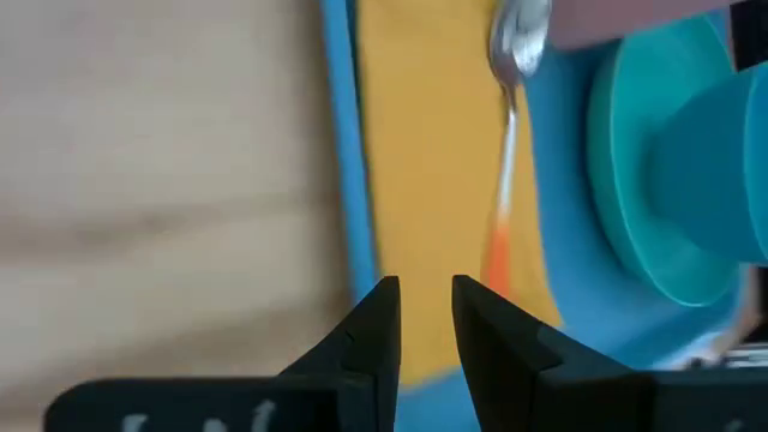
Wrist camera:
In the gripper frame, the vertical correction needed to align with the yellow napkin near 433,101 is 4.4 centimeters up.
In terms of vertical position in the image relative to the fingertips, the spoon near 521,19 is further up.
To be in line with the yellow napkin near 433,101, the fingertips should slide 1.5 centimeters to the right.
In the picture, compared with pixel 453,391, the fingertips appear higher.
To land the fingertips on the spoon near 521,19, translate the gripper 7.0 centimeters to the right, 9.0 centimeters up and 16.2 centimeters forward.
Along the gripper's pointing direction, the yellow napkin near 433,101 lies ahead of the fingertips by 12.7 centimeters.
